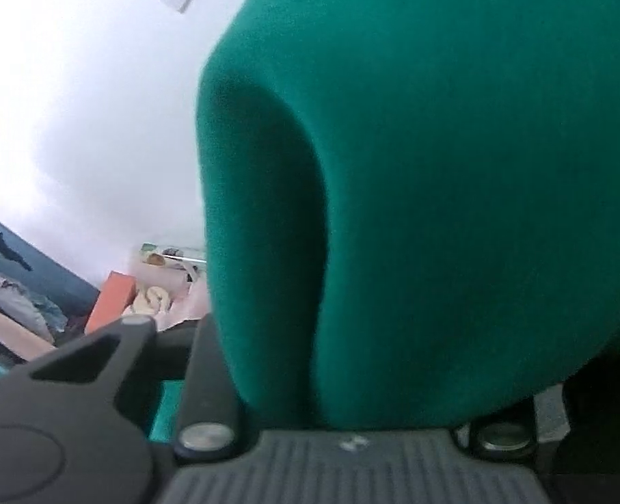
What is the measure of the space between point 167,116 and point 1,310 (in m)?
0.99

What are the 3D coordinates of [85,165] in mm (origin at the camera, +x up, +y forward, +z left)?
(331, 1962, 940)

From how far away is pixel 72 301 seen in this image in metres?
2.21

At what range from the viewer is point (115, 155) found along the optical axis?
1.90 metres

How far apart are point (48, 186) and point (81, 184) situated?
0.20 meters

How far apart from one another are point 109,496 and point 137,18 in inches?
68.90

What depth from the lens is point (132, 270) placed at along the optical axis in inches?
88.78

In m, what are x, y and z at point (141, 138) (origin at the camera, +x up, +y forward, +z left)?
(0.411, 1.829, 0.646)

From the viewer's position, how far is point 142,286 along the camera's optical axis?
2.27 m

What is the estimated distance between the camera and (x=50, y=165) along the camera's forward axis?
1994 millimetres

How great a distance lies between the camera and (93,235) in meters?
2.23

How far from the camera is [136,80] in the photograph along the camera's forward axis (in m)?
1.67

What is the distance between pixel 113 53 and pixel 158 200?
0.63 metres

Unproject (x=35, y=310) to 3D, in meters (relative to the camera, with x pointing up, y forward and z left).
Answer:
(-0.264, 1.792, 1.074)

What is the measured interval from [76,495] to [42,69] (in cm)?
205.2

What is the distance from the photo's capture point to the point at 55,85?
1731 millimetres

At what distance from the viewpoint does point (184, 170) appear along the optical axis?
1.89 m
